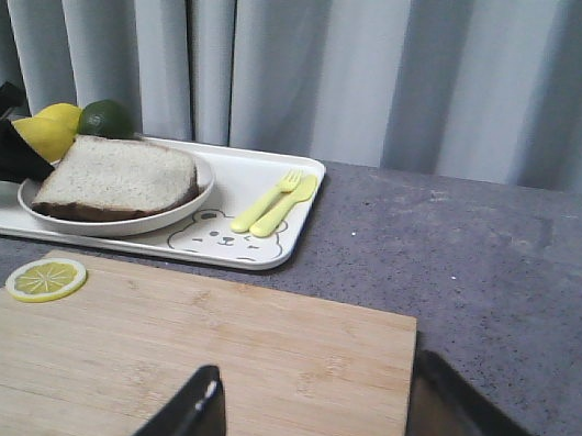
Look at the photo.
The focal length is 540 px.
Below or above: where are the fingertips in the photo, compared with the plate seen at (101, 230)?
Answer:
Below
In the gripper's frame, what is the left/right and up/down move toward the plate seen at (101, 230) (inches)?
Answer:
left by 8.0 / down by 3.5
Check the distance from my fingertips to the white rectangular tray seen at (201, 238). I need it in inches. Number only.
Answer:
17.3
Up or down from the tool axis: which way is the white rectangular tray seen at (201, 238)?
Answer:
down
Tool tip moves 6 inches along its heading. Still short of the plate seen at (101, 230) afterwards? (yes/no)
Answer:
Yes
